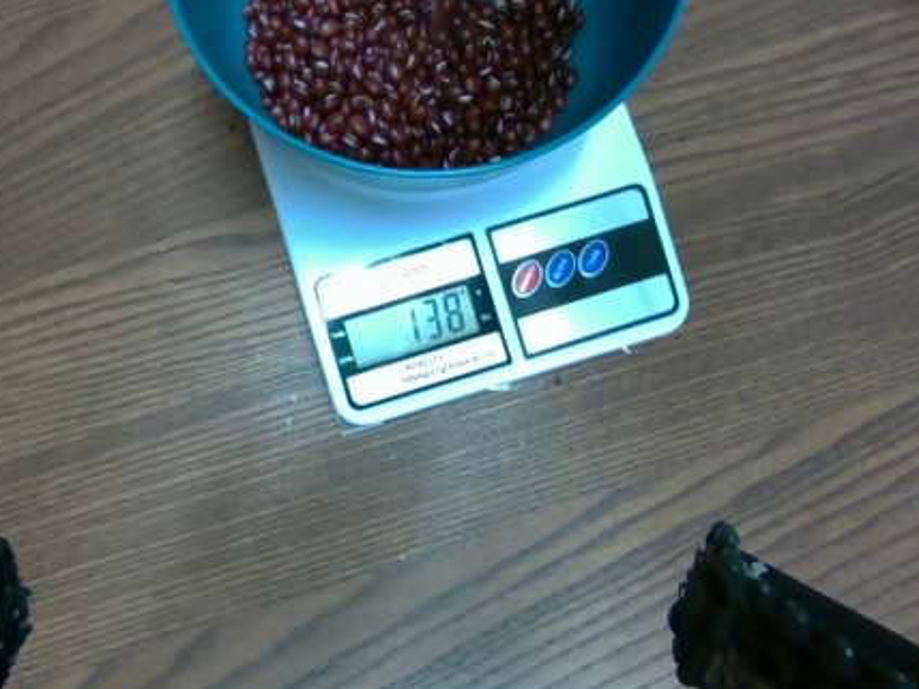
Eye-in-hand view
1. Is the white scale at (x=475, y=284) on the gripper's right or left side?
right
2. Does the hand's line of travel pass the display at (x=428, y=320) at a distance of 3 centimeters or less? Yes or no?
no
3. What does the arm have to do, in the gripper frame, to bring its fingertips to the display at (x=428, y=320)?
2.6 centimeters to the right, then 4.8 centimeters down, then 18.6 centimeters forward
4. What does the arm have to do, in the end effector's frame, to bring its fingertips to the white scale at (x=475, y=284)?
4.5 centimeters to the right, then 3.5 centimeters down, then 19.3 centimeters forward
